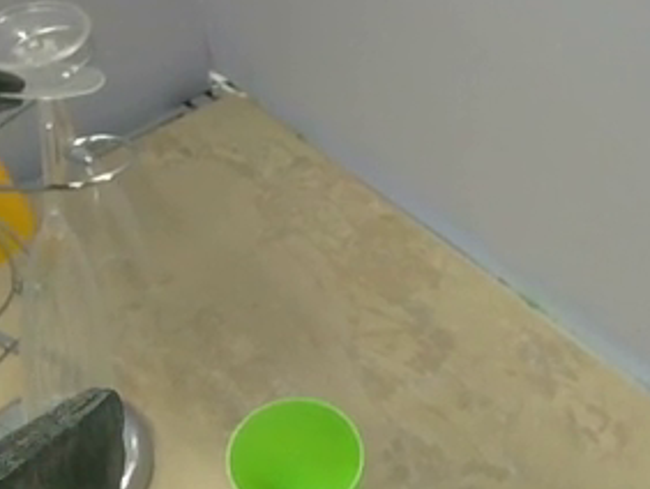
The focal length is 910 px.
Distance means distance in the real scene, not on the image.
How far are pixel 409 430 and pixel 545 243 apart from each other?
212mm

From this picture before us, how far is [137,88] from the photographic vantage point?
1077mm

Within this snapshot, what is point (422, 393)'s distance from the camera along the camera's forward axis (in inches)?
30.57

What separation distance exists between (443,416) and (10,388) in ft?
1.22

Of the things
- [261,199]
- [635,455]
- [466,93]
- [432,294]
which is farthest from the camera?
[261,199]

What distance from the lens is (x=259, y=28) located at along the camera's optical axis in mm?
1007

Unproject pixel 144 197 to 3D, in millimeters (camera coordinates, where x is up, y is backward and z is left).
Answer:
(48, -964, 187)

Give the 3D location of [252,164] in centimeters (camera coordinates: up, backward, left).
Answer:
(8.5, -99.5, 7.7)

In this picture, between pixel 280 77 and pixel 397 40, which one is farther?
pixel 280 77

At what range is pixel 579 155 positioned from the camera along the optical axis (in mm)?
731

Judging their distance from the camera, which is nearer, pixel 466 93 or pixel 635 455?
pixel 635 455

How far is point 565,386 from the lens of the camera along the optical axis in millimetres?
775

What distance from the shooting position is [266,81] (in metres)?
1.04

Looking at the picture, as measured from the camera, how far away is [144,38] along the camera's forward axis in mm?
1043

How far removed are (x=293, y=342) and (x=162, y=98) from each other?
42.3cm

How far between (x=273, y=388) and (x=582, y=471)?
27.0cm

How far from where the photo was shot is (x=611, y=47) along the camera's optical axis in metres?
0.66

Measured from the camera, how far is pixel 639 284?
746mm

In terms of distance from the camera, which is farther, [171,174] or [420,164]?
[171,174]

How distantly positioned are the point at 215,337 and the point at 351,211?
8.14 inches

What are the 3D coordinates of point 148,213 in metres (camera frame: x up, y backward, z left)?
(0.031, -0.947, 0.179)

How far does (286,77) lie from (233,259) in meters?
0.23

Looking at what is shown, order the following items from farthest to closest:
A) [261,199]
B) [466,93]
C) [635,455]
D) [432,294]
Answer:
[261,199] → [432,294] → [466,93] → [635,455]
